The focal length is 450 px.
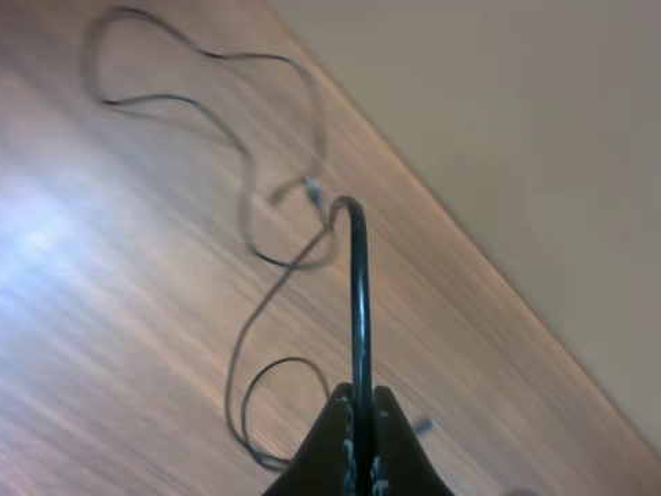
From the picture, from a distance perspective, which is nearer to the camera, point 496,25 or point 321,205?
point 496,25

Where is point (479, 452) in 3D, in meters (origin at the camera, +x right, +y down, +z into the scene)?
(0.191, 0.261, 0.553)

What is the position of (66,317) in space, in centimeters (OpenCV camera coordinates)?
(-23.1, 6.1, 41.1)

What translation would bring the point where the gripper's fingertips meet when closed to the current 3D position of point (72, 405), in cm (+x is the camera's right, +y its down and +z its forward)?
(-22.7, 10.1, 30.4)

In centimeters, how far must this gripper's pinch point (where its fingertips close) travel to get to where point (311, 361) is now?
40.8

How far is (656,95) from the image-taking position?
1.163ft

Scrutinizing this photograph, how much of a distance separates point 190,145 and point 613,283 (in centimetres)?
52.1

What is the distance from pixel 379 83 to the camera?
0.535m

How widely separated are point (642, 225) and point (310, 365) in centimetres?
38.6

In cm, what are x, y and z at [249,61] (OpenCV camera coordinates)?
(-9.5, -22.2, 54.1)

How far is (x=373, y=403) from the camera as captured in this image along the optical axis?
0.268 feet

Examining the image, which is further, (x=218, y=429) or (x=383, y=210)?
(x=383, y=210)

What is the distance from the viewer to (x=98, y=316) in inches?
16.58

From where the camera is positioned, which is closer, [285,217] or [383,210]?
[285,217]

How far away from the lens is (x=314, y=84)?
571 millimetres

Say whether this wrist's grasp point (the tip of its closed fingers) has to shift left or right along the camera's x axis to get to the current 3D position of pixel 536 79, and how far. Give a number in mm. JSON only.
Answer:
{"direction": "right", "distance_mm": 190}

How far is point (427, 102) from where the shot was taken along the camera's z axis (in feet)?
1.678

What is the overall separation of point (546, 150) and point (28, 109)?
1.672 feet

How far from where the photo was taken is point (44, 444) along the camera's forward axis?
0.385 meters

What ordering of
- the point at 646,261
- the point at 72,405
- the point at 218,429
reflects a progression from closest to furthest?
the point at 72,405, the point at 218,429, the point at 646,261

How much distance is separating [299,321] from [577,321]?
0.402 m

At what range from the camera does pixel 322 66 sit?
57.1 centimetres

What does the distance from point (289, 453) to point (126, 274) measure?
0.241 metres

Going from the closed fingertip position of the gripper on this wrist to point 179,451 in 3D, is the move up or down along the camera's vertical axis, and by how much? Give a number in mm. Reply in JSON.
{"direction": "down", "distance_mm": 154}

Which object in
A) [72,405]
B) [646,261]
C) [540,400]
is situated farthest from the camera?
[540,400]

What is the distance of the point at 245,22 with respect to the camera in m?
0.549

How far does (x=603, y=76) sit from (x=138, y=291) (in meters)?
0.467
